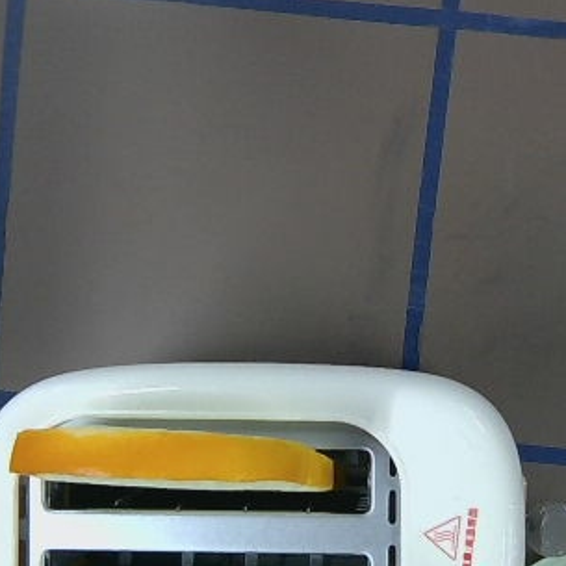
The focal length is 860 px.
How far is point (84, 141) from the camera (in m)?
0.492
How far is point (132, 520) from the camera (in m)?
0.344
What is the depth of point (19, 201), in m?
0.496
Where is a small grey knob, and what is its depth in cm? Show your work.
Position in the image: (553, 524)
Edge pixels: (554, 503), (554, 555)
Size in pixels = 555 - 503 = 52 px
Physical size ~ 2.2 cm
Distance from the camera = focal length * physical size / size in pixels = 860 * 2.2 / 52 = 36.4 cm
